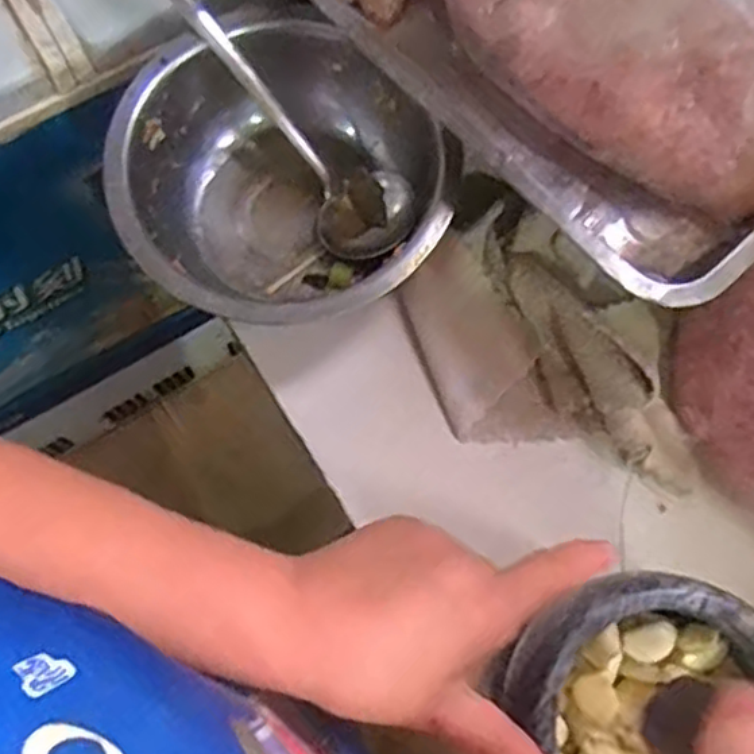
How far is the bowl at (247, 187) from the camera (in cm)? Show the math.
Opposite edges: (101, 165), (450, 165)
Physical size ≈ 23.9 cm
Size in pixels = 450 - 101 = 349 px
Focal length ≈ 840 px
Depth = focal length · physical size / size in pixels = 840 · 23.9 / 349 = 57.5 cm
